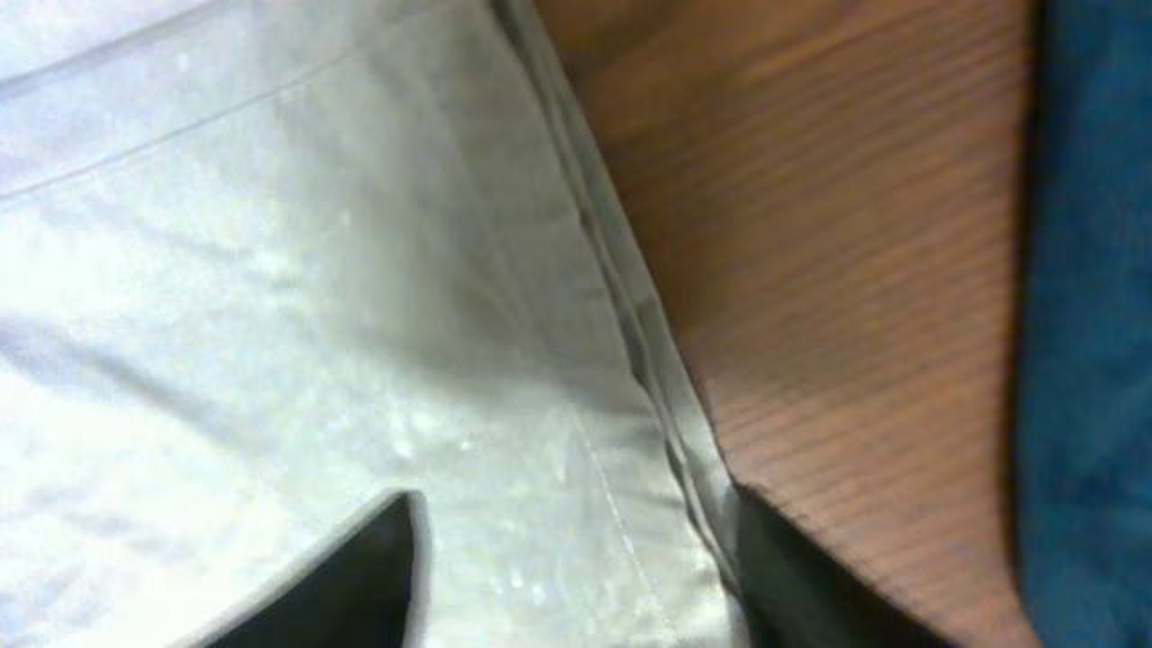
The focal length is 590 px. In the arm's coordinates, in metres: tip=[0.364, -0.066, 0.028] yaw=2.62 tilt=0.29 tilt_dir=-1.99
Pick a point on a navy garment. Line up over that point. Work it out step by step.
Navy garment: pixel (1086, 387)
Going straight down, the gripper lands at: (576, 453)
Offset right in the image: about 0.101 m
Offset up in the image: about 0.020 m
Image right, in the arm's axes = (cos(yaw), sin(yaw)) = (cos(2.62), sin(2.62)) = (-0.867, 0.498)
Image up, in the arm's axes = (-sin(yaw), cos(yaw)) = (-0.498, -0.867)
Move = offset right * image right + offset up * image up = 0.101 * (-0.867, 0.498) + 0.020 * (-0.498, -0.867) = (-0.098, 0.033) m
Target = tip + move = (0.364, -0.066) + (-0.098, 0.033) = (0.266, -0.033) m
Distance to move = sqrt((-0.098)^2 + 0.033^2) = 0.103 m
Lined up to begin with (within 0.02 m)? 0.103 >= 0.02, so no
